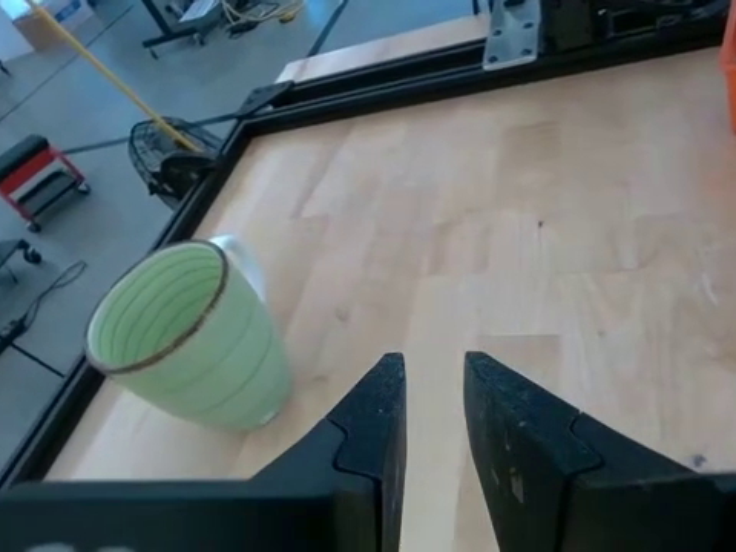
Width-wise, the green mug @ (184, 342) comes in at 8.9 cm.
